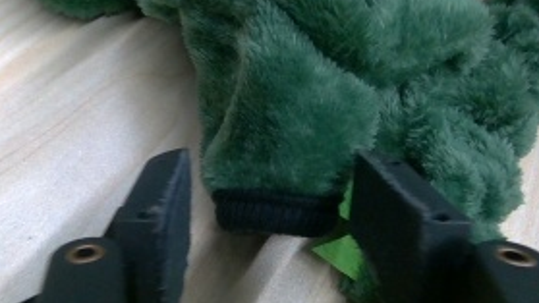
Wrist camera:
The dark sleeve cuff at column 261, row 211, length end to end? Round it. -> 3 cm
Work out how far the dark sleeve cuff at column 261, row 211 is from the green plush garment at column 354, row 56. Round it. -> 4 cm
How far back from the lens is the dark sleeve cuff at column 261, row 211? Round it. -> 9 cm
